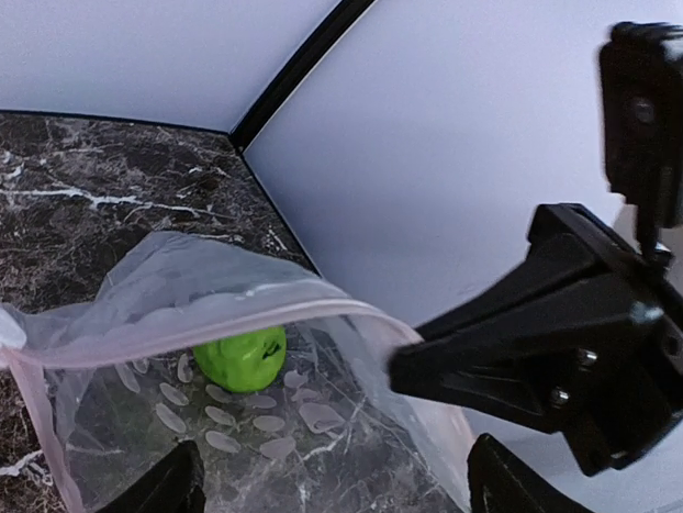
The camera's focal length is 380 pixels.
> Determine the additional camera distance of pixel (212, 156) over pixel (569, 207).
15.6 inches.
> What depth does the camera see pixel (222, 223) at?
18.3 inches.
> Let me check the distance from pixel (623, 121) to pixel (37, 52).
20.3 inches.
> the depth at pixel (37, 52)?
11.4 inches.
